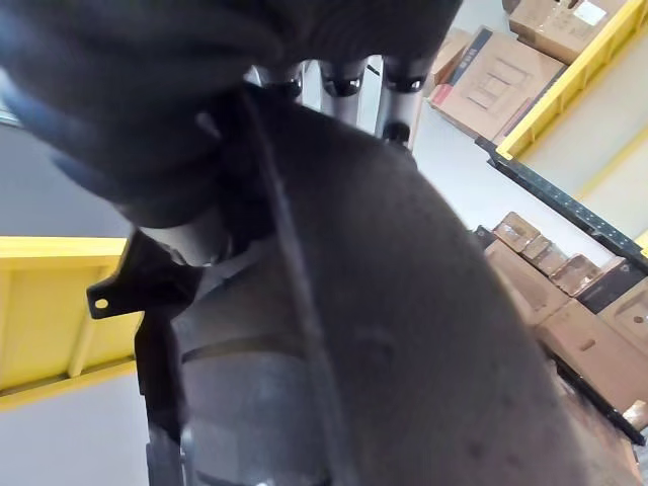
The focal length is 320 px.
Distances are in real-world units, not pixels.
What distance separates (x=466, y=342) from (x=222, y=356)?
66 mm

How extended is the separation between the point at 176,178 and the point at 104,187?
16mm

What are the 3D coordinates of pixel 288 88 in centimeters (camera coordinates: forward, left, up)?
(11.8, 0.8, 6.3)

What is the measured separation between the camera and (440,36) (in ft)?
0.31

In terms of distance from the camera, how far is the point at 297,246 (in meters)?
0.06

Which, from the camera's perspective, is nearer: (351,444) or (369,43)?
(351,444)

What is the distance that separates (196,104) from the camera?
0.06 metres

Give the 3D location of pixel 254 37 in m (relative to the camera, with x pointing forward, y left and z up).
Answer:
(0.058, 0.010, 0.040)

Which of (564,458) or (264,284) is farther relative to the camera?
(264,284)

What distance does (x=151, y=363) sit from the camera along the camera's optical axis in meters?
0.21

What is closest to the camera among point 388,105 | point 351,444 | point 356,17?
point 351,444

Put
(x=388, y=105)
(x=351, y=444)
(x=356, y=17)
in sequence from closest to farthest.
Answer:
(x=351, y=444), (x=356, y=17), (x=388, y=105)

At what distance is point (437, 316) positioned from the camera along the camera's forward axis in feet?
0.20

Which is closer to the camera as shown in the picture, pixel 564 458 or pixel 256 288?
pixel 564 458

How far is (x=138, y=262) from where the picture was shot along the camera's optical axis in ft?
0.49

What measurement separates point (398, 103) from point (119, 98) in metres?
0.12

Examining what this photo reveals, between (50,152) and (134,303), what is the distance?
0.378ft

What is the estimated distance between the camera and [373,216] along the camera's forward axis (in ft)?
0.22

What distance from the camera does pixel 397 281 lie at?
0.06m

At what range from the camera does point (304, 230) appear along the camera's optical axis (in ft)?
0.20

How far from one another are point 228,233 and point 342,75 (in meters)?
0.11

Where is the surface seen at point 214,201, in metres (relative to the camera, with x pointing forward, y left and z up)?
(0.080, 0.024, 0.014)
